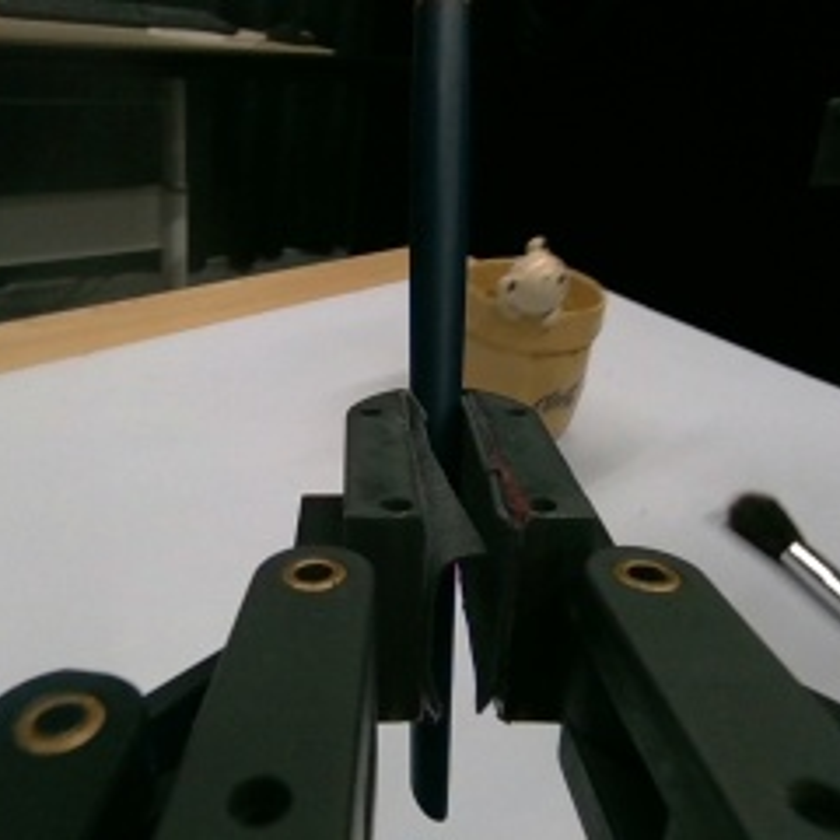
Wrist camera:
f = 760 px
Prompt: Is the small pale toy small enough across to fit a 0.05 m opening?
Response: yes

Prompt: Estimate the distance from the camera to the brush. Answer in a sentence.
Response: The brush sits about 0.333 m away.

